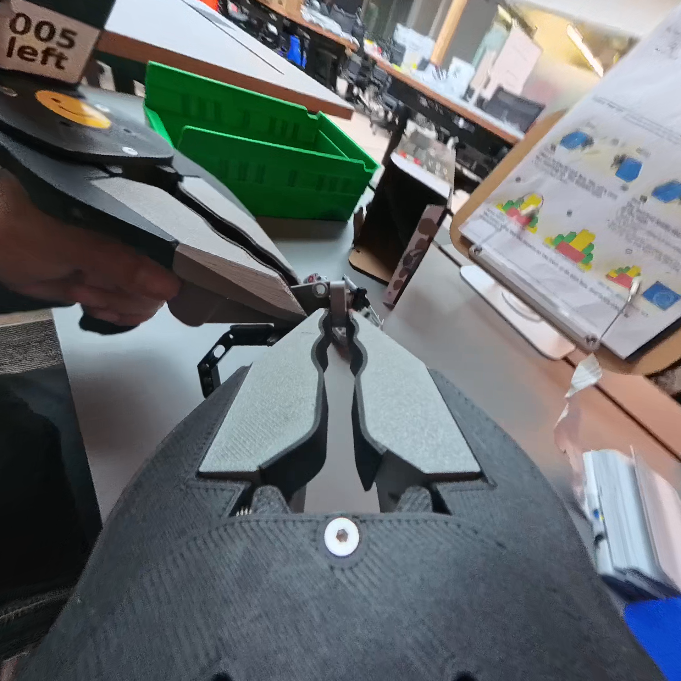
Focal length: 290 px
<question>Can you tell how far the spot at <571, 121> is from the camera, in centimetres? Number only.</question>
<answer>40.0</answer>
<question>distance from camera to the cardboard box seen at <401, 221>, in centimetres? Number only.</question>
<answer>42.6</answer>
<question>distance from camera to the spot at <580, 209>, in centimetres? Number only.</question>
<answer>39.3</answer>
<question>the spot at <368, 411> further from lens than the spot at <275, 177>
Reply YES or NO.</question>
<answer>NO</answer>
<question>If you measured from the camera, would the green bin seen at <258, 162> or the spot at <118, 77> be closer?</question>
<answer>green bin seen at <258, 162></answer>
